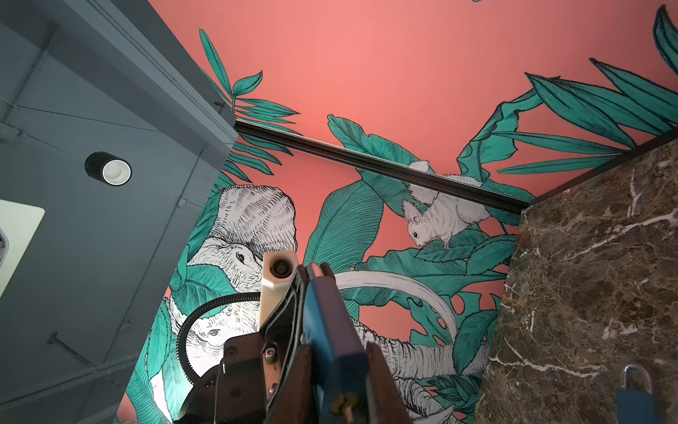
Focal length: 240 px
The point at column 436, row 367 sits 0.616 metres from the camera.
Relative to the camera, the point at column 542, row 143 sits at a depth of 0.435 metres.
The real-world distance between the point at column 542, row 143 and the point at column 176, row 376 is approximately 1.080 metres.
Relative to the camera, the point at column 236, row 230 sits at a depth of 0.787 metres.
